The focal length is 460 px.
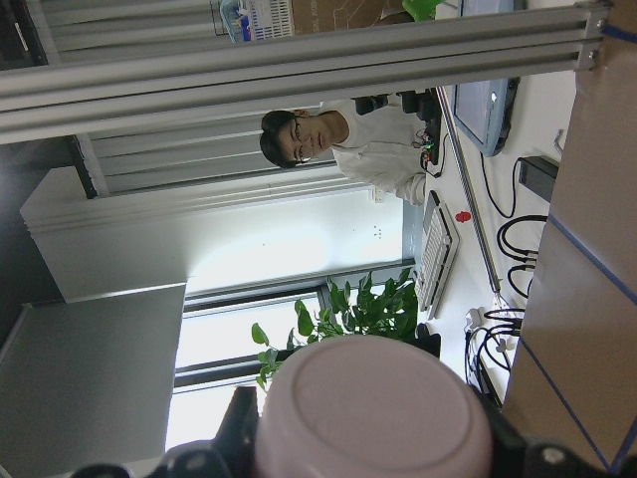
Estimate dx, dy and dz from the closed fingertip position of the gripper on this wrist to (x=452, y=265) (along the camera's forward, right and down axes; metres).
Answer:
(1.095, 0.345, 0.014)

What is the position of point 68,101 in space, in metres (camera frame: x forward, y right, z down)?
(0.440, -0.240, -0.131)

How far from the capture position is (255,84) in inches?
17.95

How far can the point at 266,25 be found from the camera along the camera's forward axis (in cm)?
246.0

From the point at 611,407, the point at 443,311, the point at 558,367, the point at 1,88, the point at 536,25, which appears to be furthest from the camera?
the point at 443,311

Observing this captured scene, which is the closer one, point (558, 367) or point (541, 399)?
point (558, 367)

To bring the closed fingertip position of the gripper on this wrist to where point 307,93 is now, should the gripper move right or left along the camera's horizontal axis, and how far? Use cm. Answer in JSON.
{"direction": "left", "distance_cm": 2.5}

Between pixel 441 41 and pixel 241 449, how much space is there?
448 mm

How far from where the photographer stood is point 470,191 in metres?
1.002

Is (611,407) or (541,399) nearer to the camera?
(611,407)

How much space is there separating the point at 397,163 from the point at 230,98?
126.3cm

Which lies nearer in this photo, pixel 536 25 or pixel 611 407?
pixel 536 25

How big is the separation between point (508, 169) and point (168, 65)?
666 mm

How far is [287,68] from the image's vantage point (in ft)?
1.484

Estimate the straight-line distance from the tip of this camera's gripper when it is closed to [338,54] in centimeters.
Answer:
38.2

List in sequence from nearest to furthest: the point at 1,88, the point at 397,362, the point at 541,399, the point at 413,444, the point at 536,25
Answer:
the point at 413,444 → the point at 397,362 → the point at 1,88 → the point at 536,25 → the point at 541,399

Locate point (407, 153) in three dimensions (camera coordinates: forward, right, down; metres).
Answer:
(1.627, 0.306, -0.299)

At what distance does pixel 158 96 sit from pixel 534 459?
44.2 cm

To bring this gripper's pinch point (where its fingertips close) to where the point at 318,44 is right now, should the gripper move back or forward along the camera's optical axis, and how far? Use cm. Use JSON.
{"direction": "forward", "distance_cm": 28.8}

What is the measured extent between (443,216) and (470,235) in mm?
142

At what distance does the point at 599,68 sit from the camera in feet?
1.614

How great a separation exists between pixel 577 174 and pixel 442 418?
1.794 feet

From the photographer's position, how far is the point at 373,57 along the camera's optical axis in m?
0.458

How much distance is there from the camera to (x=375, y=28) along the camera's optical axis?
0.457m

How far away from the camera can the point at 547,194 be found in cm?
71.4

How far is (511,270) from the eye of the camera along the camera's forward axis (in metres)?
0.815

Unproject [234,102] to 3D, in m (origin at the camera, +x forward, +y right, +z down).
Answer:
(0.462, -0.086, -0.137)
